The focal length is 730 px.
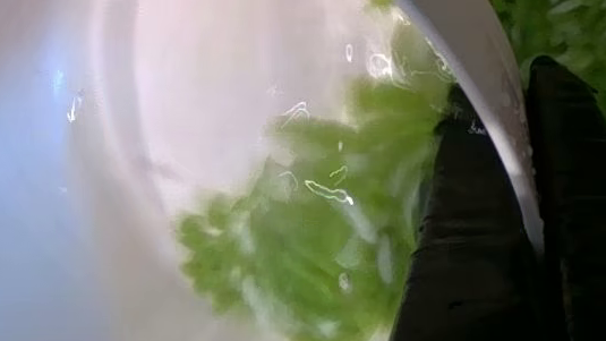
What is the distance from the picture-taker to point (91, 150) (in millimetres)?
215

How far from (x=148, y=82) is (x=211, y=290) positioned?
0.059 meters

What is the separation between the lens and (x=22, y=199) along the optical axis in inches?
8.36

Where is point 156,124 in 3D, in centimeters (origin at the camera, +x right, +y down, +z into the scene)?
(-3.8, -1.3, 21.1)

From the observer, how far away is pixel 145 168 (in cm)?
21.6

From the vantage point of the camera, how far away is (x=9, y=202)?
0.692 feet

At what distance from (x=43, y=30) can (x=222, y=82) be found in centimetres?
4.4

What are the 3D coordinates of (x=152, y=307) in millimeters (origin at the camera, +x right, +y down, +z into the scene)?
(-39, 37, 216)

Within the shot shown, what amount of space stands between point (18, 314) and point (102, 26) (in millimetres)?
75

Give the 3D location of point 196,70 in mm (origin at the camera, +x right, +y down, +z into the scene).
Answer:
(-27, -26, 201)

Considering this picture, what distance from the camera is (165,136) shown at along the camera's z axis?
21.2 cm

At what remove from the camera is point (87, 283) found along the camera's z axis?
0.215m

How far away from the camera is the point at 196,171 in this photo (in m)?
0.212

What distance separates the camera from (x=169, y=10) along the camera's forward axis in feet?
0.641

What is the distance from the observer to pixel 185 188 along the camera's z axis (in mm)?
215
